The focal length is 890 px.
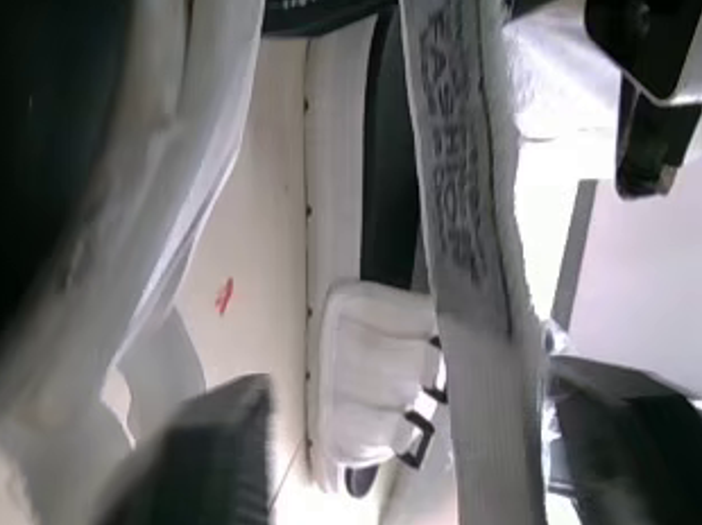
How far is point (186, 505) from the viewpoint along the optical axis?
7.3cm

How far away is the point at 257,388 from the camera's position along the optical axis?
0.094 meters

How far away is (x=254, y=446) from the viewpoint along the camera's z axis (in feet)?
0.276

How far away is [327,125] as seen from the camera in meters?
0.322

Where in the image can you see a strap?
(465,238)

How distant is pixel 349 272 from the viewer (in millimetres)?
354
